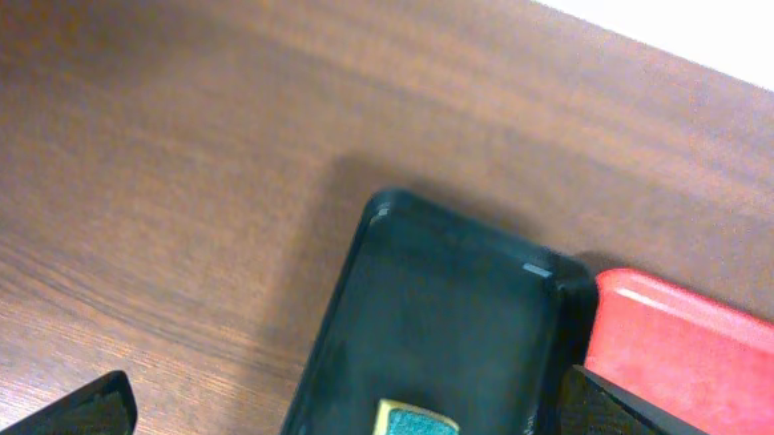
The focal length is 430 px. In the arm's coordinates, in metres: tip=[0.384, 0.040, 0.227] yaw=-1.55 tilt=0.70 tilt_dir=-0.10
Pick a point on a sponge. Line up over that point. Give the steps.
Sponge: pixel (415, 434)
Where the gripper would land: (314, 358)
Error right in the image ≈ 0.069 m
Error up in the image ≈ -0.049 m
Image right, in the arm's axes = (cos(yaw), sin(yaw)) = (cos(-1.55), sin(-1.55)) = (0.021, -1.000)
Image up, in the arm's axes = (-sin(yaw), cos(yaw)) = (1.000, 0.021)
Move = error right × image right + error up × image up = 0.069 × (0.021, -1.000) + (-0.049) × (1.000, 0.021) = (-0.048, -0.070) m
Goal = tip + move = (0.384, 0.040) + (-0.048, -0.070) = (0.336, -0.030) m
Distance to move = √((-0.048)² + (-0.070)²) = 0.085 m
Lined up already (within 0.02 m)? 0.085 ≥ 0.02, so no
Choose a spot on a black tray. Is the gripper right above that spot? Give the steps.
Black tray: pixel (459, 321)
Where the gripper would land: (314, 358)
Error right in the image ≈ 0.115 m
Error up in the image ≈ 0.029 m
Image right, in the arm's axes = (cos(yaw), sin(yaw)) = (cos(-1.55), sin(-1.55)) = (0.021, -1.000)
Image up, in the arm's axes = (-sin(yaw), cos(yaw)) = (1.000, 0.021)
Move = error right × image right + error up × image up = 0.115 × (0.021, -1.000) + 0.029 × (1.000, 0.021) = (0.031, -0.114) m
Goal = tip + move = (0.384, 0.040) + (0.031, -0.114) = (0.415, -0.074) m
Distance to move = √(0.031² + (-0.114)²) = 0.118 m
Lined up (within 0.02 m)? 0.118 ≥ 0.02, so no
